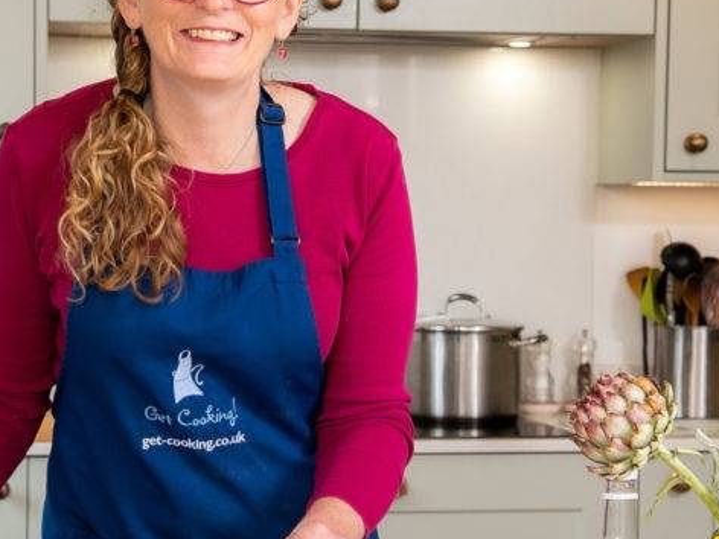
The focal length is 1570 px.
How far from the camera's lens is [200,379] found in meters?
1.83

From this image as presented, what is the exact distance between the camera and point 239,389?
184 cm

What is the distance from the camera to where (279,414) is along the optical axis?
185 cm

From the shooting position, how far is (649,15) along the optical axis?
3.52 meters

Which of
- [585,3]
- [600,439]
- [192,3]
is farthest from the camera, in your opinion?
[585,3]

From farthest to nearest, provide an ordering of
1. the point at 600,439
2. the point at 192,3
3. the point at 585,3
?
the point at 585,3, the point at 192,3, the point at 600,439

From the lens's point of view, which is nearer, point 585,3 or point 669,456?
point 669,456

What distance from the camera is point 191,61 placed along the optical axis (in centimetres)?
171

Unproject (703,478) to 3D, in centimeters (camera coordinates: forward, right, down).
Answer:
(344, 73, 45)

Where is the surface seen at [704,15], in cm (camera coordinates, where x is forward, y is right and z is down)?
(354, 75, -56)

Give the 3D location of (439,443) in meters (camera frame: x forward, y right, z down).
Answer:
(3.24, 0.16, 0.36)

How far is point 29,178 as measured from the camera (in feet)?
6.01

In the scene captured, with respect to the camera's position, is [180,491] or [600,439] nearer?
[600,439]

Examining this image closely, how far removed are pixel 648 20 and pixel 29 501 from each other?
1689 millimetres

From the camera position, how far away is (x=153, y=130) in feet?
5.96

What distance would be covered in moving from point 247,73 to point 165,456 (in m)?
0.46

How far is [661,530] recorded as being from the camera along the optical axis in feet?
11.0

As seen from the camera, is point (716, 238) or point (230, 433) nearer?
point (230, 433)

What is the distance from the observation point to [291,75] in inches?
146

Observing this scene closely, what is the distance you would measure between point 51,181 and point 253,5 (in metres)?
0.33

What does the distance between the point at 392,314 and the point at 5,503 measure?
153 centimetres

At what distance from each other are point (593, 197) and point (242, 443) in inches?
86.2

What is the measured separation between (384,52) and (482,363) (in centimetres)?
81
